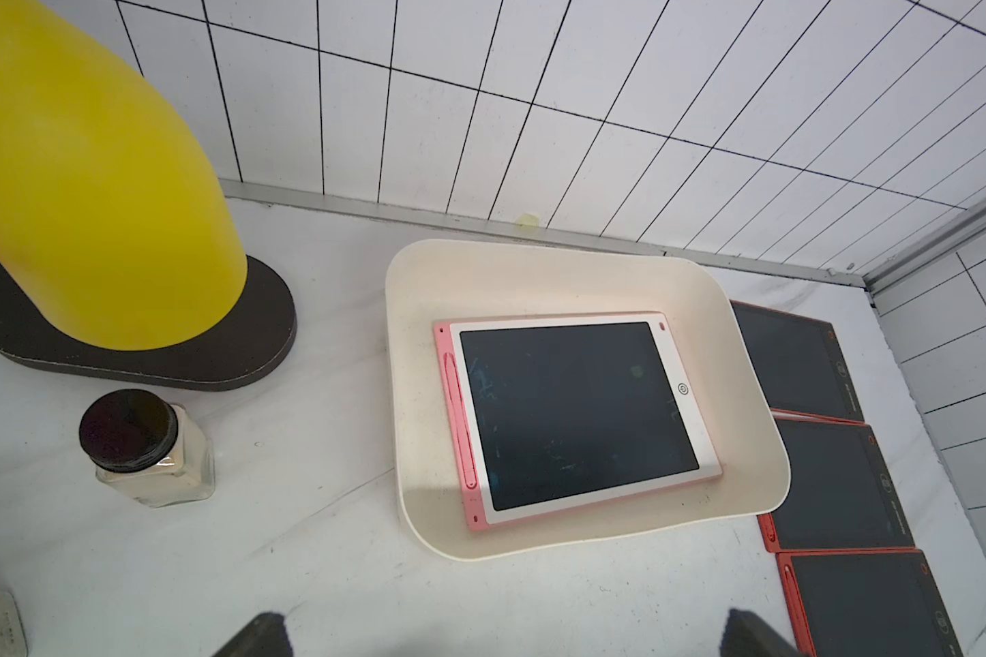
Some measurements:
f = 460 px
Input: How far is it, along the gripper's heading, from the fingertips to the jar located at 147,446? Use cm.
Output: approx. 14.8cm
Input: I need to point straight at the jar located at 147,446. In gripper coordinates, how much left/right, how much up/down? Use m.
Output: 0.192m left / 0.062m down
